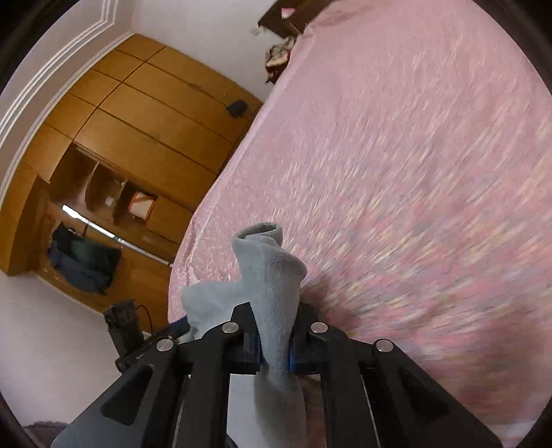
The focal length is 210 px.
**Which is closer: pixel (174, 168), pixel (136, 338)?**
Looks like pixel (136, 338).

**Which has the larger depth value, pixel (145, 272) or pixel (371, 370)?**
My answer is pixel (145, 272).

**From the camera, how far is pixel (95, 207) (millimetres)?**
The depth is 2088 millimetres.

